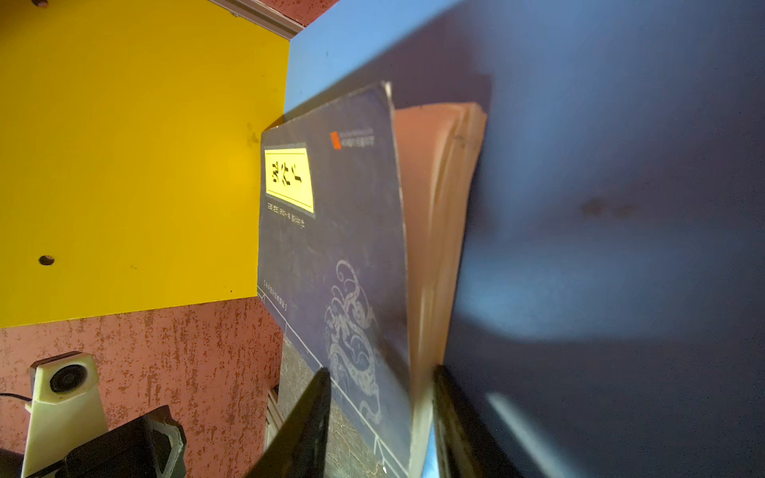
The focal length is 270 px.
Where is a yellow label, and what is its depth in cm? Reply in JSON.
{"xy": [288, 173], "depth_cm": 16.5}
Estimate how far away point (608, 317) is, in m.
0.063
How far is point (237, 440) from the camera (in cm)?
61.8
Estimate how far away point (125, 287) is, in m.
0.182
